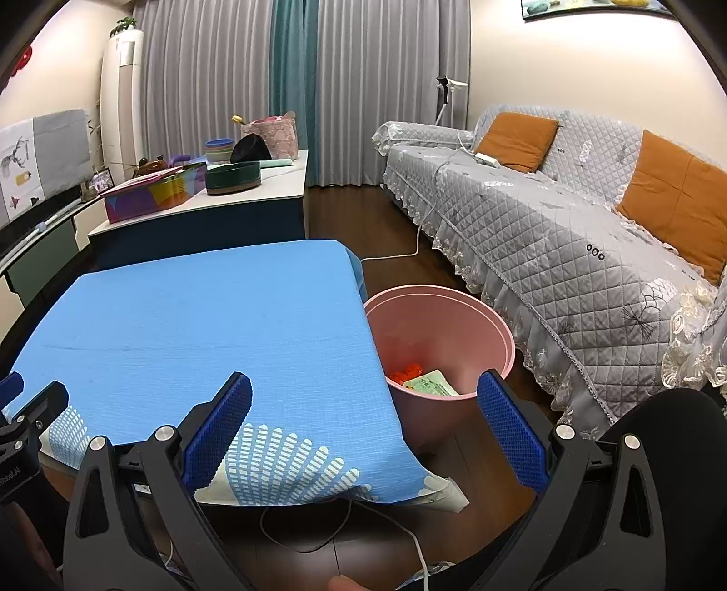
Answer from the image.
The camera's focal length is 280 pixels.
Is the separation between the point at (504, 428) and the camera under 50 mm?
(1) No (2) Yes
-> 1
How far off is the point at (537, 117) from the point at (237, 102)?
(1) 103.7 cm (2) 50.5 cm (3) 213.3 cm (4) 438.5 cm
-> 3
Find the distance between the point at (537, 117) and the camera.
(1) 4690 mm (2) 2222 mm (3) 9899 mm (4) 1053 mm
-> 4
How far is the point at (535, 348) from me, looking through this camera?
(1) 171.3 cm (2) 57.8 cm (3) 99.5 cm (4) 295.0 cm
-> 2
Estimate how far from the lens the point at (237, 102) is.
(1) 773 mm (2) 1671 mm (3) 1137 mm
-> 2
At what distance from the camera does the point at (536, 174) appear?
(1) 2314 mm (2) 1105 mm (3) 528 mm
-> 2
